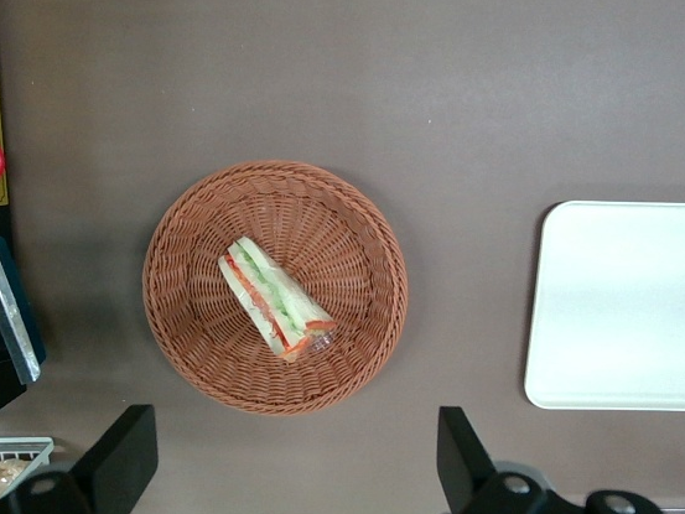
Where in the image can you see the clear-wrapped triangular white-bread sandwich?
[278, 297]

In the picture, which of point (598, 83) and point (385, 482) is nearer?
point (598, 83)

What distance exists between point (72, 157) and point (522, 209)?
52.6 centimetres

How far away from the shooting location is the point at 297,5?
0.516 metres

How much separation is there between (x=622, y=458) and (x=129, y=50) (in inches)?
31.18

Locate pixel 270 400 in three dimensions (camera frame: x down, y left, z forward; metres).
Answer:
(0.170, 0.085, 0.566)

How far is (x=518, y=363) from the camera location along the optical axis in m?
0.608

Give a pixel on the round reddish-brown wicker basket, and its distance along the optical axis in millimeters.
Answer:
[183,253], 550 millimeters

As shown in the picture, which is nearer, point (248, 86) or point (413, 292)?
point (248, 86)

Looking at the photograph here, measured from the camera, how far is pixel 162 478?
642 mm

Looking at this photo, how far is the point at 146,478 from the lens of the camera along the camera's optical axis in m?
0.138

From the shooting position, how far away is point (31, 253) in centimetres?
57.2

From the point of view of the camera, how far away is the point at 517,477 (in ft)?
0.345

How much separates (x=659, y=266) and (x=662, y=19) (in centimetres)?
27.7

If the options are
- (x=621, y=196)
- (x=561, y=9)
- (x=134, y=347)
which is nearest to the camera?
(x=561, y=9)

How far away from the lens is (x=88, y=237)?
0.569 meters

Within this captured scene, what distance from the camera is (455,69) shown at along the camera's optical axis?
0.531 m

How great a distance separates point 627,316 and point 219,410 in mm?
526

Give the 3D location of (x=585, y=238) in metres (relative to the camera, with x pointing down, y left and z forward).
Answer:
(-0.022, -0.287, 0.570)
